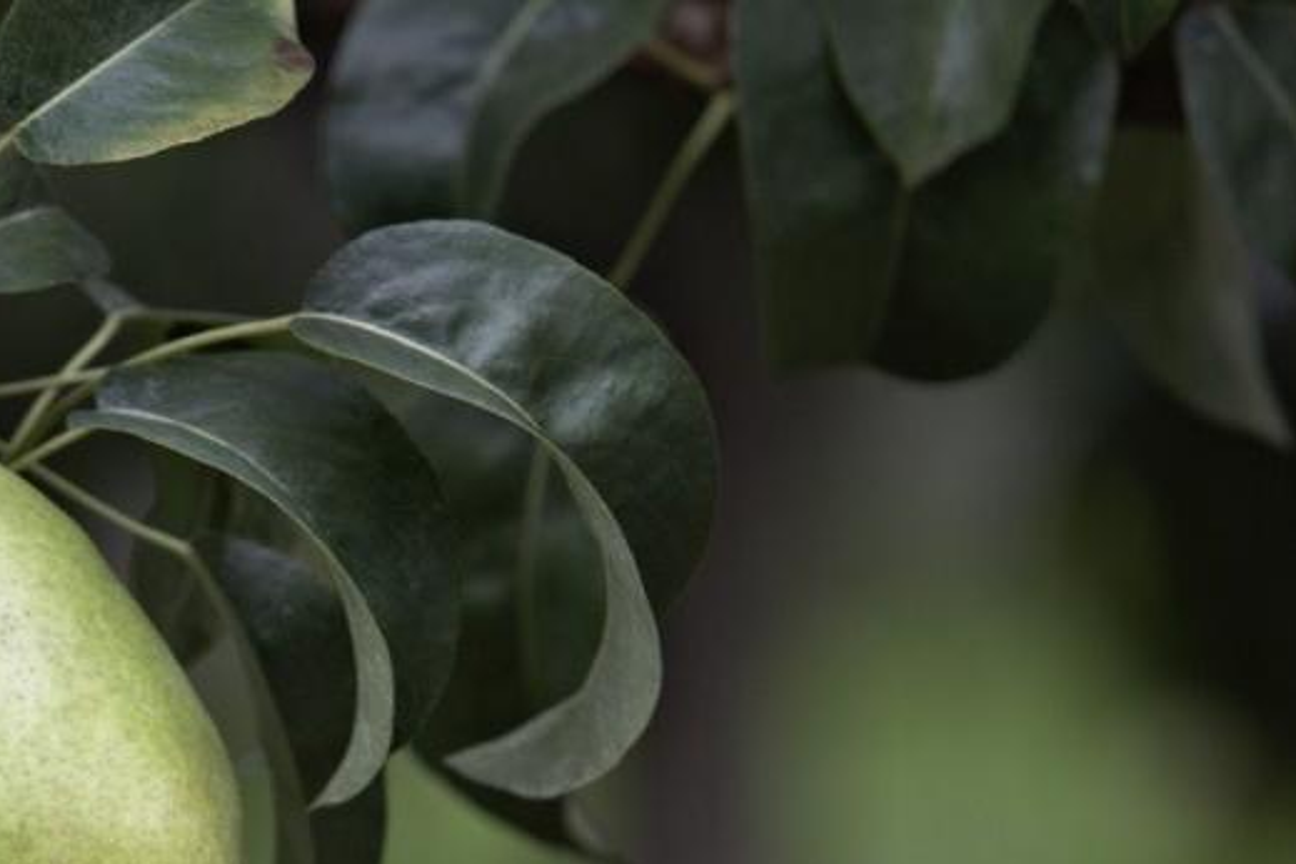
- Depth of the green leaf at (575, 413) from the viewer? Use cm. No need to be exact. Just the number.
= 57
